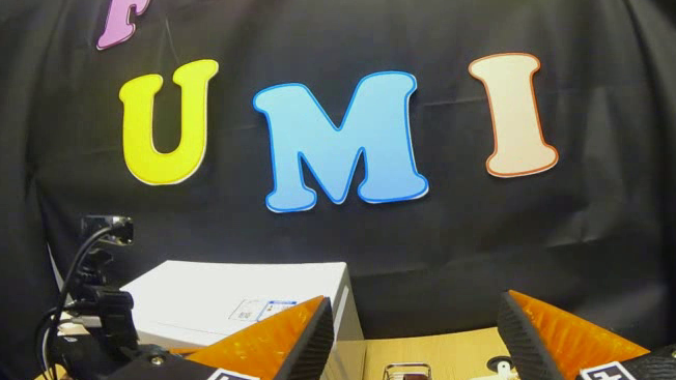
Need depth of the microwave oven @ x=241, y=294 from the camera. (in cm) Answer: 49.4
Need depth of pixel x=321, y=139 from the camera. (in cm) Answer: 68.3
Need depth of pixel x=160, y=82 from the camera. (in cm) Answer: 68.7
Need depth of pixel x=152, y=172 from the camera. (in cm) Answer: 71.8
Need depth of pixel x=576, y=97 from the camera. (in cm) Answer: 57.1
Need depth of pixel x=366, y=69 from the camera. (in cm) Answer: 65.1
